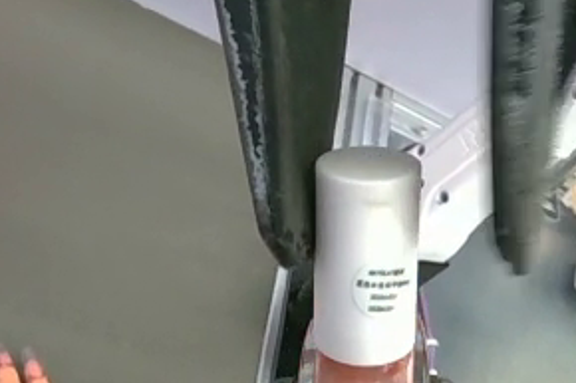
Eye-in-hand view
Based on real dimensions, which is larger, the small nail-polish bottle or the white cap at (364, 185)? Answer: the small nail-polish bottle
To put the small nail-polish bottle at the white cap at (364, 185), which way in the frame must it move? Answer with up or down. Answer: up
